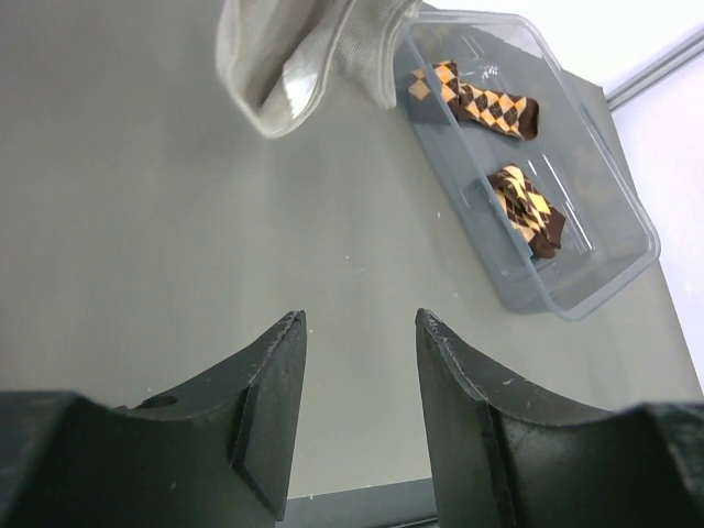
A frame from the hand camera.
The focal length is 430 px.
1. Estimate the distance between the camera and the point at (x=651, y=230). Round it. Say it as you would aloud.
Twenty-five inches.
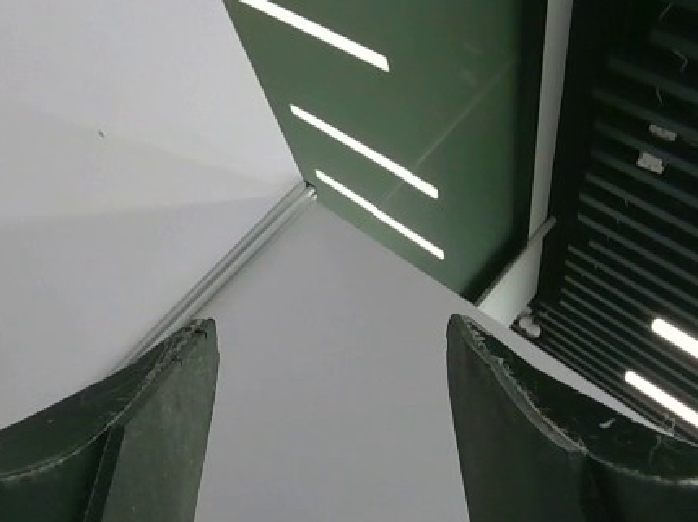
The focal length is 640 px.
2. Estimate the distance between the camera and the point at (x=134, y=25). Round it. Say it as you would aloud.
Twenty-eight inches.
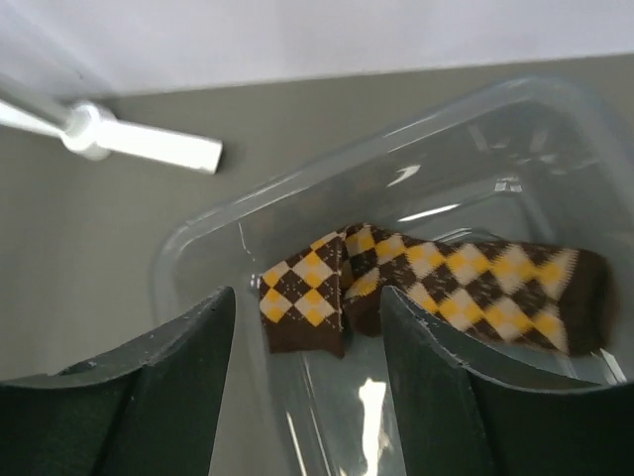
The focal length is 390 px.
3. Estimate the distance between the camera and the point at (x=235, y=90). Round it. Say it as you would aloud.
Fifteen inches.
